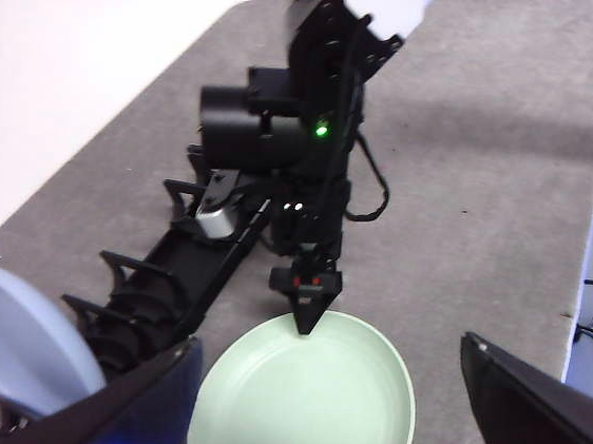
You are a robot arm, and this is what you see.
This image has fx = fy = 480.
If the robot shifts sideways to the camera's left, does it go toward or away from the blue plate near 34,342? toward
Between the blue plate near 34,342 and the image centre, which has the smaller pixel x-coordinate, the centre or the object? the object
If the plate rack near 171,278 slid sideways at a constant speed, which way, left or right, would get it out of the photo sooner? left
